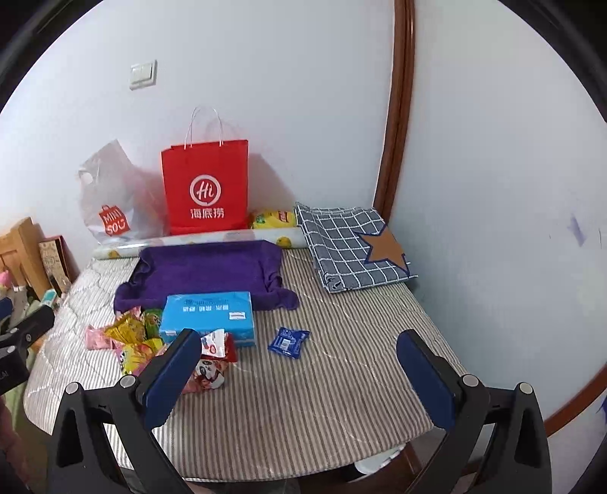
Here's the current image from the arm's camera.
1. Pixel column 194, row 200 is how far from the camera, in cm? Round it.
55 centimeters
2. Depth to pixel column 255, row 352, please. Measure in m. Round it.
0.36 meters
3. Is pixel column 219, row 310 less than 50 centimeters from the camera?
Yes
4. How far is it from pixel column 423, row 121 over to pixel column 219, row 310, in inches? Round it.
29 inches
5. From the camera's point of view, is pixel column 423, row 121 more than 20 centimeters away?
Yes
